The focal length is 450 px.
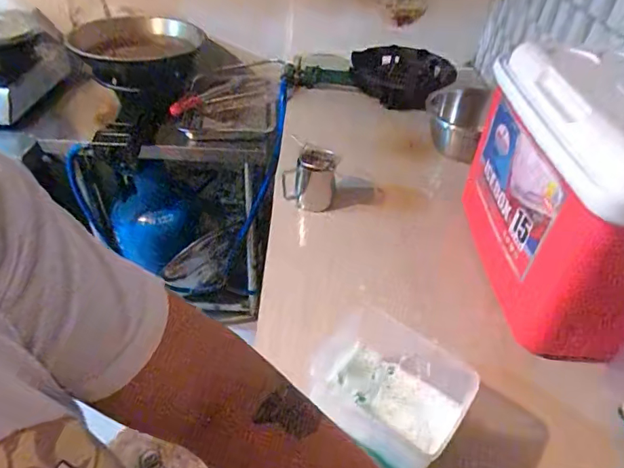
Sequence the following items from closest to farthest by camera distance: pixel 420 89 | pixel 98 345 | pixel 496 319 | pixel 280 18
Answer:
1. pixel 98 345
2. pixel 496 319
3. pixel 420 89
4. pixel 280 18

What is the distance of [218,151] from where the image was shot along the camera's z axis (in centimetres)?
126.5

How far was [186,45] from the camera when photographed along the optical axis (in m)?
1.414

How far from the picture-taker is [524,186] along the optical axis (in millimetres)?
634

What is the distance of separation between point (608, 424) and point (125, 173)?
1251 mm

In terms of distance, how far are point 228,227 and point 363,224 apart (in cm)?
65.0

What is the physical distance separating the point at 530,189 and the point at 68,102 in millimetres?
1228

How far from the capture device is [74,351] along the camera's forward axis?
0.814 ft

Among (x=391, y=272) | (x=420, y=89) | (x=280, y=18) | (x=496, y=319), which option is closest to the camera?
(x=496, y=319)

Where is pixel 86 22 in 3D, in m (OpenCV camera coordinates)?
(-0.664, -0.624, 1.333)

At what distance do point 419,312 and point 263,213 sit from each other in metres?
0.699

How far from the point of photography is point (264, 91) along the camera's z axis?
53.09 inches

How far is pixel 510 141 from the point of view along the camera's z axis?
2.218 ft

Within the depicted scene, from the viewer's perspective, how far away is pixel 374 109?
1.213 m

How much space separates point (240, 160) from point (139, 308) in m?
1.041

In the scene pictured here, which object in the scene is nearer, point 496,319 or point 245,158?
point 496,319

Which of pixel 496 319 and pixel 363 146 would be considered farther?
pixel 363 146

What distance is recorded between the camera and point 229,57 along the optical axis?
1456 millimetres

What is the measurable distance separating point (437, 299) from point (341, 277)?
0.624 feet

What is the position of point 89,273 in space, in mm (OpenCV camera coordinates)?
(-129, 23, 263)

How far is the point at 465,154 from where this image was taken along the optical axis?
104.3 cm

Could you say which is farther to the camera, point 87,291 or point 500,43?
point 500,43

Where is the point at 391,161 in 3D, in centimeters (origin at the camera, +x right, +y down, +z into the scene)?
(22.0, -20.0, 125.2)
